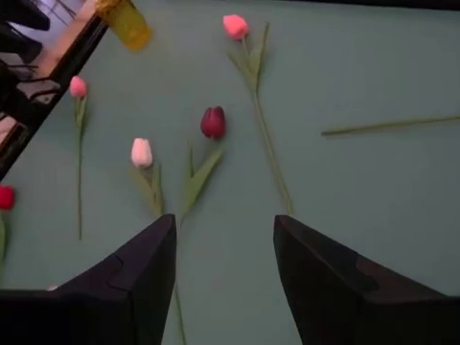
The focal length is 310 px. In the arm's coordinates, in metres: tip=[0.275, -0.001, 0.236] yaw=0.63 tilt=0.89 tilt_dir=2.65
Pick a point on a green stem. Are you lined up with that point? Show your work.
Green stem: pixel (407, 123)
Spot straight below the gripper: (327, 282)
Offset right in the image ≈ 0.107 m
Offset up in the image ≈ 0.160 m
Image right, in the arm's axes = (cos(yaw), sin(yaw)) = (cos(0.63), sin(0.63)) = (0.808, 0.589)
Image up, in the arm's axes = (-sin(yaw), cos(yaw)) = (-0.589, 0.808)
Move = offset right × image right + offset up × image up = 0.107 × (0.808, 0.589) + 0.160 × (-0.589, 0.808) = (-0.008, 0.192) m
Target = tip + move = (0.275, -0.001) + (-0.008, 0.192) = (0.267, 0.191) m
Distance to move = √((-0.008)² + 0.192²) = 0.192 m
Lined up (within 0.02 m)? 0.192 ≥ 0.02, so no
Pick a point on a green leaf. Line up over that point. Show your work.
Green leaf: pixel (196, 182)
Spot straight below the gripper: (327, 282)
Offset right in the image ≈ -0.141 m
Offset up in the image ≈ 0.130 m
Image right, in the arm's axes = (cos(yaw), sin(yaw)) = (cos(0.63), sin(0.63)) = (0.808, 0.589)
Image up, in the arm's axes = (-sin(yaw), cos(yaw)) = (-0.589, 0.808)
Move = offset right × image right + offset up × image up = -0.141 × (0.808, 0.589) + 0.130 × (-0.589, 0.808) = (-0.190, 0.022) m
Target = tip + move = (0.275, -0.001) + (-0.190, 0.022) = (0.085, 0.021) m
Distance to move = √((-0.190)² + 0.022²) = 0.191 m
Lined up already (within 0.02 m)? 0.191 ≥ 0.02, so no
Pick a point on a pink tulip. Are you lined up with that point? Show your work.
Pink tulip: pixel (235, 23)
Spot straight below the gripper: (327, 282)
Offset right in the image ≈ -0.072 m
Offset up in the image ≈ 0.380 m
Image right, in the arm's axes = (cos(yaw), sin(yaw)) = (cos(0.63), sin(0.63)) = (0.808, 0.589)
Image up, in the arm's axes = (-sin(yaw), cos(yaw)) = (-0.589, 0.808)
Move = offset right × image right + offset up × image up = -0.072 × (0.808, 0.589) + 0.380 × (-0.589, 0.808) = (-0.282, 0.265) m
Target = tip + move = (0.275, -0.001) + (-0.282, 0.265) = (-0.007, 0.264) m
Distance to move = √((-0.282)² + 0.265²) = 0.387 m
Lined up (within 0.02 m)? 0.387 ≥ 0.02, so no
